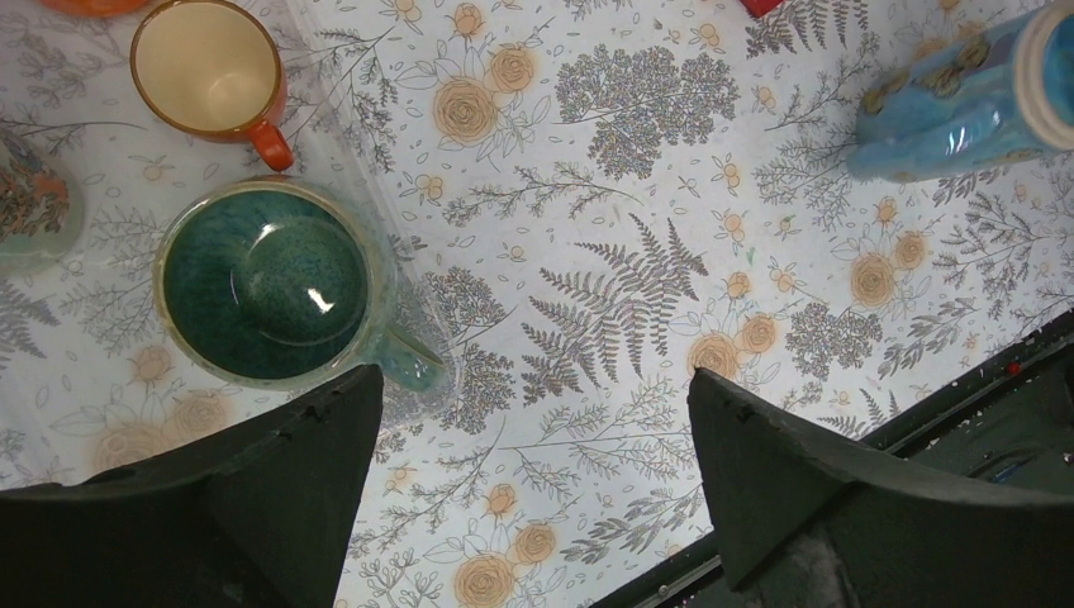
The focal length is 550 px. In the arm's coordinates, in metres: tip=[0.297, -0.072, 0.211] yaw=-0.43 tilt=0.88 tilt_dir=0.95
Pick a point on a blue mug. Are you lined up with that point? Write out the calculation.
Blue mug: at (963, 103)
Where the gripper would land, going straight down: (464, 335)
Error right in the picture: about 0.279 m
Error up in the picture: about 0.137 m
Picture right, in the arm's axes = (cos(yaw), sin(yaw)) = (cos(-0.43), sin(-0.43)) = (0.909, -0.417)
Picture up, in the arm's axes = (-sin(yaw), cos(yaw)) = (0.417, 0.909)
Move = error right * picture right + error up * picture up = 0.279 * (0.909, -0.417) + 0.137 * (0.417, 0.909) = (0.311, 0.008) m
New position = tip + move = (0.297, -0.072) + (0.311, 0.008) = (0.608, -0.064) m
Distance to move = sqrt(0.311^2 + 0.008^2) = 0.311 m
Lined up (within 0.02 m)? 0.311 >= 0.02, so no
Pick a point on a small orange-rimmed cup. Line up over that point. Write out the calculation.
Small orange-rimmed cup: at (210, 65)
Where the gripper would land, going straight down: (464, 335)
Error right in the picture: about -0.128 m
Error up in the picture: about 0.136 m
Picture right, in the arm's axes = (cos(yaw), sin(yaw)) = (cos(-0.43), sin(-0.43)) = (0.909, -0.417)
Picture up, in the arm's axes = (-sin(yaw), cos(yaw)) = (0.417, 0.909)
Move = error right * picture right + error up * picture up = -0.128 * (0.909, -0.417) + 0.136 * (0.417, 0.909) = (-0.060, 0.177) m
New position = tip + move = (0.297, -0.072) + (-0.060, 0.177) = (0.237, 0.105) m
Distance to move = sqrt((-0.060)^2 + 0.177^2) = 0.187 m
Lined up already (within 0.02 m)? 0.187 >= 0.02, so no
